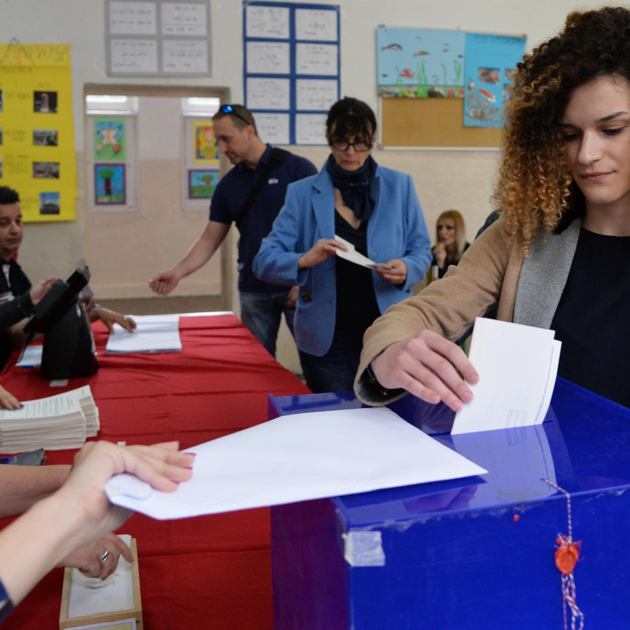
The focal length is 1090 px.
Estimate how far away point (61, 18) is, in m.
5.630
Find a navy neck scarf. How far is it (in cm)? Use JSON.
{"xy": [354, 186], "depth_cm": 389.2}
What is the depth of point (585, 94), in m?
2.452
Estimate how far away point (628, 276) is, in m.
2.491
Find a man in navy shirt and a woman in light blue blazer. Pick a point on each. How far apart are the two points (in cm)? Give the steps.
Man in navy shirt: at (249, 222), depth ≈ 482.0 cm
Woman in light blue blazer: at (362, 225), depth ≈ 392.4 cm
Difference in the image plane ≈ 46.8 cm
Depth difference = 482.0 − 392.4 = 89.6 cm
Distance = √(difference in the image plane² + depth difference²) = √(46.8² + 89.6²) = 101.1 cm
